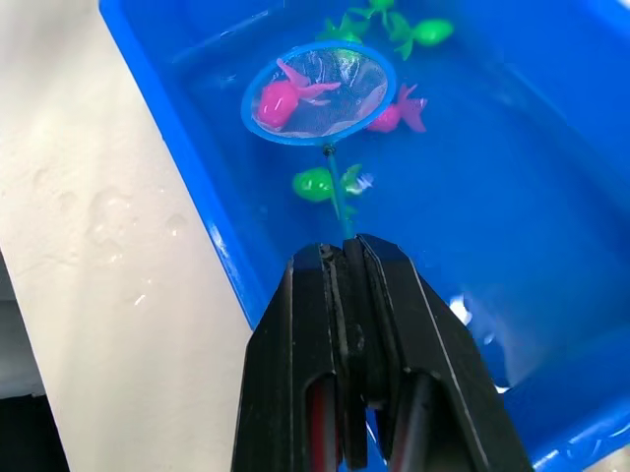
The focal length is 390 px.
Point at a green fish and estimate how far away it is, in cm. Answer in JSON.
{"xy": [429, 33], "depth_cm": 21.7}
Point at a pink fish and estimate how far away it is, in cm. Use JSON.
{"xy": [281, 97], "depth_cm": 19.0}
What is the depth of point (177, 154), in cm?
15.5
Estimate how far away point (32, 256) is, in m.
0.251
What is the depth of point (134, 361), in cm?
21.1
